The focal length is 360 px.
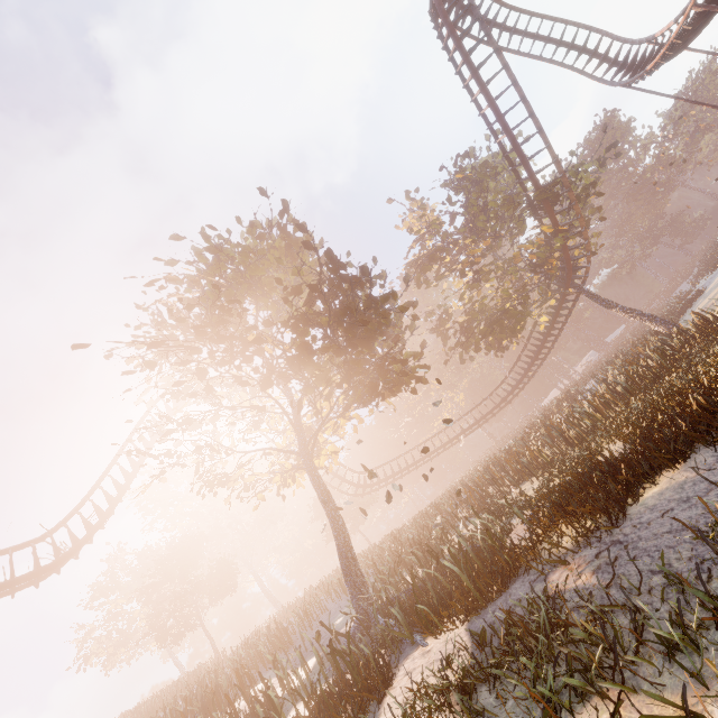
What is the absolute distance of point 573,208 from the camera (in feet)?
69.5

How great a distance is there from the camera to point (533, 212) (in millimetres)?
22000

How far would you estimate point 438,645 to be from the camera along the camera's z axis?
20.2ft

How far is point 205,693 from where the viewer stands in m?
12.3

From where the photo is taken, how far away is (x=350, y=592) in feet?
33.2

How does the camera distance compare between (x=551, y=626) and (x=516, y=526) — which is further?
(x=516, y=526)

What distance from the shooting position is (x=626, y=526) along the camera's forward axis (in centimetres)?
504

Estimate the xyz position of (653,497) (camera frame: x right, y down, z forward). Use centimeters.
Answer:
(429, 202, 523)

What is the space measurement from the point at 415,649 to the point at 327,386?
23.3 ft

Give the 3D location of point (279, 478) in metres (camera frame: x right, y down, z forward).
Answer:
(-3.37, 5.10, 15.31)

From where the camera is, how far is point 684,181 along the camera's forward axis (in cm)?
6350

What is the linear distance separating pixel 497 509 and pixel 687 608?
37.1 feet

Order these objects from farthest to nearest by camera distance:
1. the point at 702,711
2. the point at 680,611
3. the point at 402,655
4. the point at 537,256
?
the point at 537,256 → the point at 402,655 → the point at 680,611 → the point at 702,711

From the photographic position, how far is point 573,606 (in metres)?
4.23

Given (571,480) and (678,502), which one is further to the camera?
(571,480)

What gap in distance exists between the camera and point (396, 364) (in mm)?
13258

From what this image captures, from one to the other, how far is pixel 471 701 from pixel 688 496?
3.58m

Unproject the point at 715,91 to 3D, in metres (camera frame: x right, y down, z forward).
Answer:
(58.79, -44.16, 59.25)

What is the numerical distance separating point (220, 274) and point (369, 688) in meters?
13.1

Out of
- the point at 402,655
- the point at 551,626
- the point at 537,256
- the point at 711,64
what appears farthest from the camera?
the point at 711,64

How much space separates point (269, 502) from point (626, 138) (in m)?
81.2

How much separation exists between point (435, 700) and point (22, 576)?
781 inches

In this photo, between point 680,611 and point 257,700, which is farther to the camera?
point 257,700
